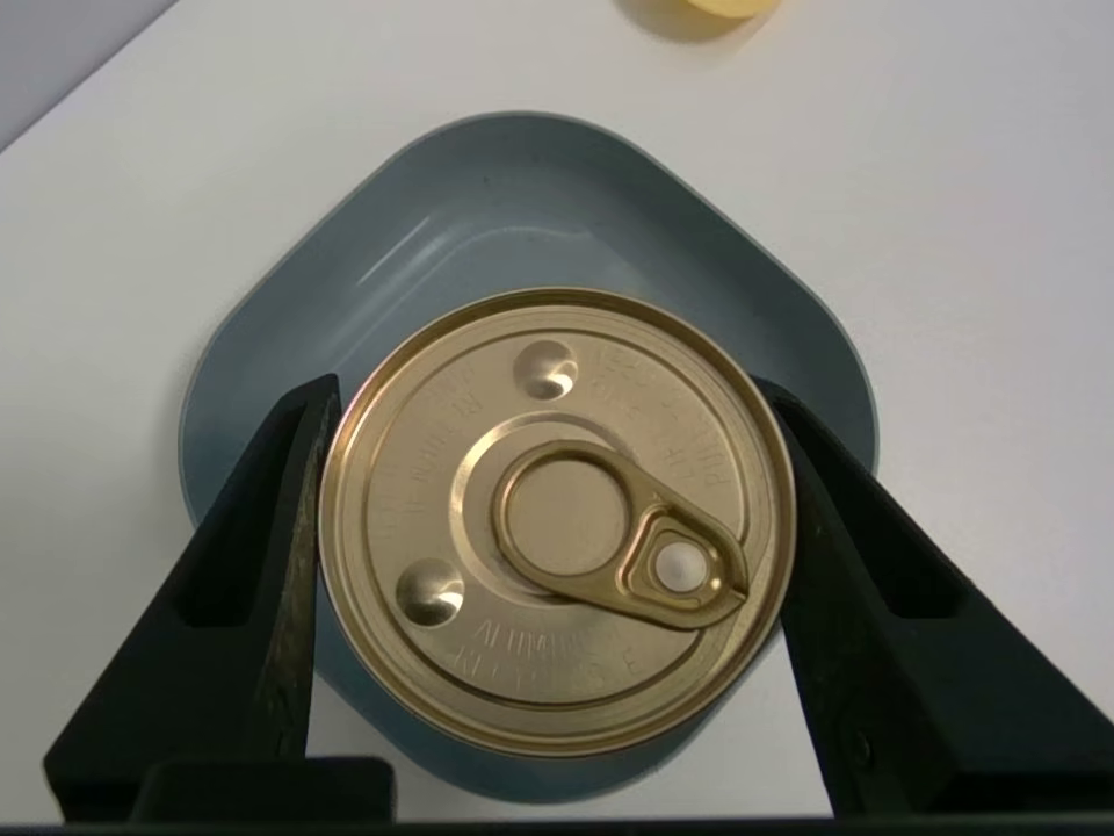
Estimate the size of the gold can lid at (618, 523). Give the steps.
Real size ≈ 6.2 cm
Edges: (319, 523), (794, 523)
Size in pixels = 794 - 319 = 475 px
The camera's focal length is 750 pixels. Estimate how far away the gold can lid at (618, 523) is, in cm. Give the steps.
Distance = focal length * real size / size in pixels = 750 * 6.2 / 475 = 9.8 cm
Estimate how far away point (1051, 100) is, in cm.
21.7
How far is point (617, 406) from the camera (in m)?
0.102
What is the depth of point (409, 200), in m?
0.188
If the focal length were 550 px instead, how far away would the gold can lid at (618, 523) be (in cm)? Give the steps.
Distance = focal length * real size / size in pixels = 550 * 6.2 / 475 = 7.2 cm
